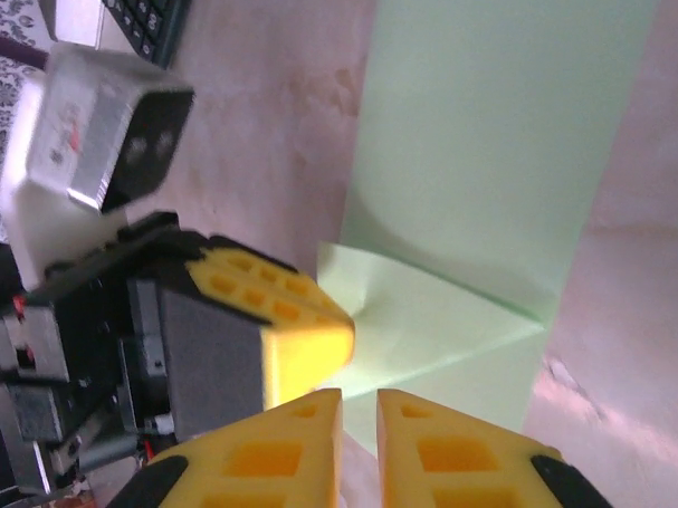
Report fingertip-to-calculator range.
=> 33 cm.
